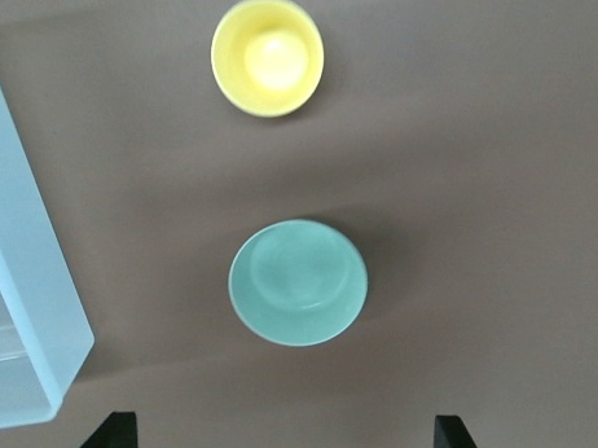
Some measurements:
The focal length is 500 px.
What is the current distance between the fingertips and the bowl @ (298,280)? ~324 millimeters
